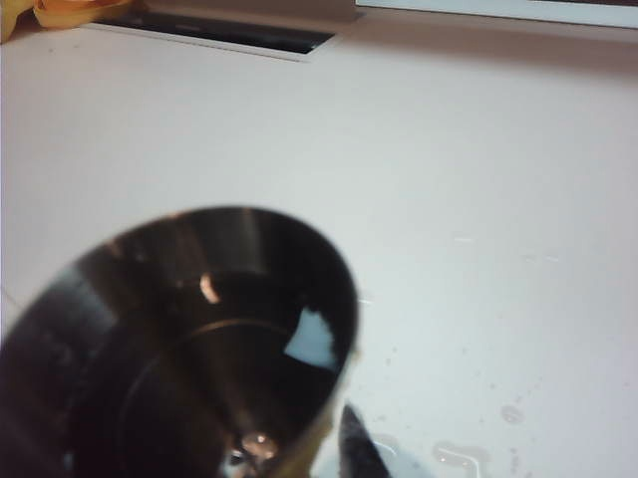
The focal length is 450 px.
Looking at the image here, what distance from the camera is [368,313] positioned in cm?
20.5

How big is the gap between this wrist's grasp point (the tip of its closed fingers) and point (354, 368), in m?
0.09

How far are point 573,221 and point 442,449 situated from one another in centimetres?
14.1

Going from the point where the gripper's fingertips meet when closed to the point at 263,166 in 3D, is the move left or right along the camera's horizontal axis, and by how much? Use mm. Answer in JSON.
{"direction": "left", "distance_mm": 32}

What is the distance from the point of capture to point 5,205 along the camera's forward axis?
0.994 ft

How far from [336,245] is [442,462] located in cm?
11.6

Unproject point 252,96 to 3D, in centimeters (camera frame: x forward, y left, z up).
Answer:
(38.5, 6.1, 12.0)

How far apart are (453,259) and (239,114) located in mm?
221

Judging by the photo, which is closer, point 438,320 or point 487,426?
point 487,426

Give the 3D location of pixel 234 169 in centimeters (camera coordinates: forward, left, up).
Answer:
(30.4, 6.0, 4.6)

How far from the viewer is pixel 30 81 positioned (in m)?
0.47

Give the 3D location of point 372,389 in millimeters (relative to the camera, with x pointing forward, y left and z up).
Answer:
(178, -19, -60)

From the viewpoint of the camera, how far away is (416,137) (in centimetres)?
30.9

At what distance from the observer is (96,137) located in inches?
14.14

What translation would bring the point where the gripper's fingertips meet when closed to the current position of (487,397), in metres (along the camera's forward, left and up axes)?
(0.074, -0.070, -0.023)

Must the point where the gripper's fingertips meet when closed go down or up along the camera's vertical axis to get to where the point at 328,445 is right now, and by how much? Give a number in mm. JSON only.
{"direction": "down", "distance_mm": 37}

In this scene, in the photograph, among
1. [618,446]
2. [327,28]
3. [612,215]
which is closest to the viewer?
[618,446]

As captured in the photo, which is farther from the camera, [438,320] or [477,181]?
[477,181]

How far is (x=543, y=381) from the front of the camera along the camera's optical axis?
173 mm

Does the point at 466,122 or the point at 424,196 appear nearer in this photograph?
the point at 424,196

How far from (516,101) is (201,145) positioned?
0.759 feet

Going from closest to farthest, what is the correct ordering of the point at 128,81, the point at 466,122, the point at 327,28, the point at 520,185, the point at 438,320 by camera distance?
the point at 438,320 → the point at 520,185 → the point at 466,122 → the point at 128,81 → the point at 327,28

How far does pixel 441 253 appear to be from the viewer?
0.23 m

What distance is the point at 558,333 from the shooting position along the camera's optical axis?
0.19m

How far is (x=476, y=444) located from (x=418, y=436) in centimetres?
2.0

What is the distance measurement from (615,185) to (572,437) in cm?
15.4

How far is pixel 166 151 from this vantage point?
0.33 meters
